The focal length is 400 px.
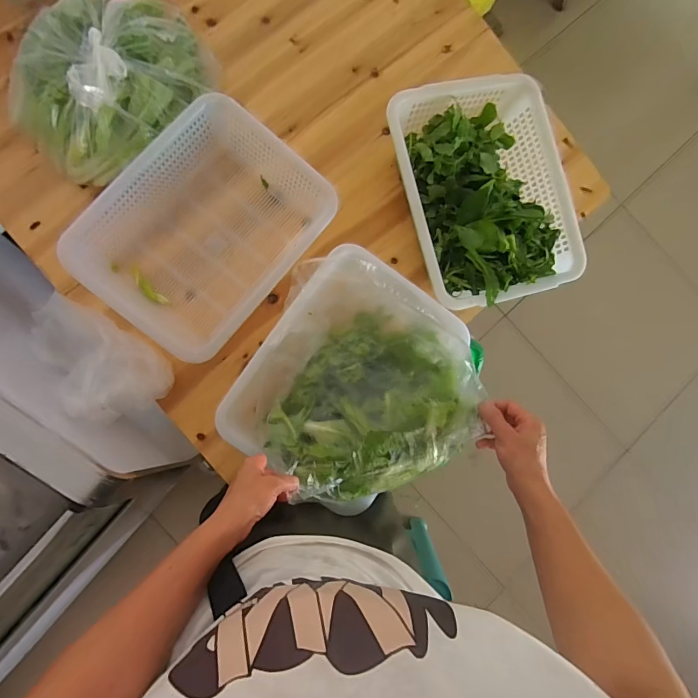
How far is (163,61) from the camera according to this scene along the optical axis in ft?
1.80

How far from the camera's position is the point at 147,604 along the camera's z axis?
318 millimetres

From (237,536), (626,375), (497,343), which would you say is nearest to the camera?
(237,536)

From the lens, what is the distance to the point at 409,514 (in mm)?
1184

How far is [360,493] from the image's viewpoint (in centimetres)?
51.8

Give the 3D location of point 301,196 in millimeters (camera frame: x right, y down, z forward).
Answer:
(-75, -242, 641)

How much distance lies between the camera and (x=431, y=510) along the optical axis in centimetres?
123.6

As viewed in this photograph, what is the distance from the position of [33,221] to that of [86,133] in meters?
0.17

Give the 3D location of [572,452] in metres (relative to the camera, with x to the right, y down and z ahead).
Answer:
(0.815, 0.376, 1.473)

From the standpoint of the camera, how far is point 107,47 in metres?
0.50

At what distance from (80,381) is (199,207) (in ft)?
1.02

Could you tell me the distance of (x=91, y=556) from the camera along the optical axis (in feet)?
2.08

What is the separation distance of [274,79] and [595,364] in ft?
4.71

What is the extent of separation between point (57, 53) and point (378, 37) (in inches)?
19.28

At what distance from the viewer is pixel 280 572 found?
1.208 feet

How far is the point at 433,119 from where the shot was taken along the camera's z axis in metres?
0.65

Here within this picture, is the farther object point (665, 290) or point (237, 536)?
point (665, 290)

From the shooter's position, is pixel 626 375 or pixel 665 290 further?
pixel 626 375

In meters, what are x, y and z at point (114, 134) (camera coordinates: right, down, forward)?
(-0.317, -0.289, 0.546)

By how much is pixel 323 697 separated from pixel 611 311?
1.61 metres

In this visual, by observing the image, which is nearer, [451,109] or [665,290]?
[451,109]

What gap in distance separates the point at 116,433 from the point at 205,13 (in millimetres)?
680

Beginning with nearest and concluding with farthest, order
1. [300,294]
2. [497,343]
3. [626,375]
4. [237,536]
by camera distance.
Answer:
[237,536] → [300,294] → [626,375] → [497,343]
